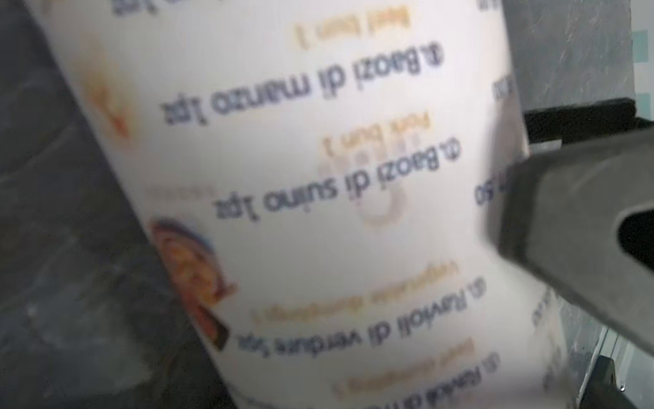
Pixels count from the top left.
Q1. Which of the tube at pixel (323, 177) and the point at (543, 28) is at the greater distance from the camera?
A1. The more distant is the point at (543, 28).

Q2. Which of the point at (178, 392) and the point at (437, 391) is at the greater distance from the camera?
A2. The more distant is the point at (178, 392).

Q3. Which of the point at (588, 2) and the point at (167, 347) is at the greater distance from the camera?
A3. The more distant is the point at (588, 2).

Q4. Estimate depth: the point at (128, 363).
A4. 9.0 centimetres.

Q5. Please tell me the depth of the point at (4, 151) as seen from the camera.
A5. 7.5 centimetres or so.

Q6. Could you tell me how far apart the point at (588, 2) and the point at (437, 391) really are?
A6. It comes to 28.3 centimetres.

Q7. I'm wondering how far the tube at pixel (323, 177) is from the point at (178, 392).
A7. 6.4 centimetres or so.

